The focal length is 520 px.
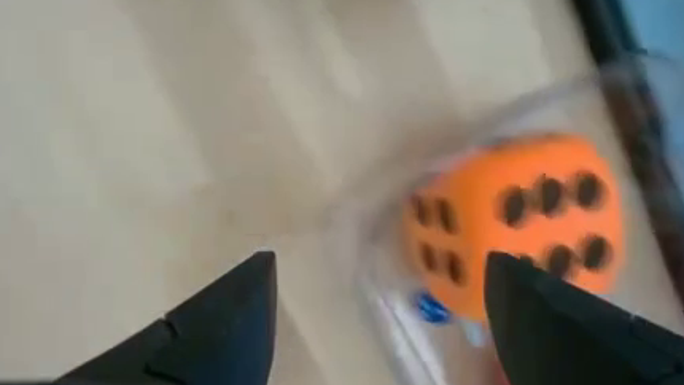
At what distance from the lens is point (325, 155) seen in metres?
0.284

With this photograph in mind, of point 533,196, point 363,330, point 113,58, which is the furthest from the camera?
point 363,330

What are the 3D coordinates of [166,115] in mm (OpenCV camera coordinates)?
(-89, -39, 259)

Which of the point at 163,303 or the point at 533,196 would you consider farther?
the point at 163,303

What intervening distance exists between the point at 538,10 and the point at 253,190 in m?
0.204

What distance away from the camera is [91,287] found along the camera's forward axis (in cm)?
25.4

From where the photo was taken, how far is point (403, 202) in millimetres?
298

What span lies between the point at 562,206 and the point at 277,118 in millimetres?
147

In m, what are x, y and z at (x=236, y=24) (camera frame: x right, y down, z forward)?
(-0.055, -0.087, 0.265)

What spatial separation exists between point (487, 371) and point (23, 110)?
0.972 ft

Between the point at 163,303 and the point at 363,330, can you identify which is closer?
the point at 163,303

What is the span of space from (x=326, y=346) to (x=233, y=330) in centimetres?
22.9

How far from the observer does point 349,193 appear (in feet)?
0.948

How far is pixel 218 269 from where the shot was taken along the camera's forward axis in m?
0.271

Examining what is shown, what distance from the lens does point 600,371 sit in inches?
2.71

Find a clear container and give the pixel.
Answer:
(388, 306)

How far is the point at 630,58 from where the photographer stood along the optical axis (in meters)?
0.320

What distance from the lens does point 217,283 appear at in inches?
3.48
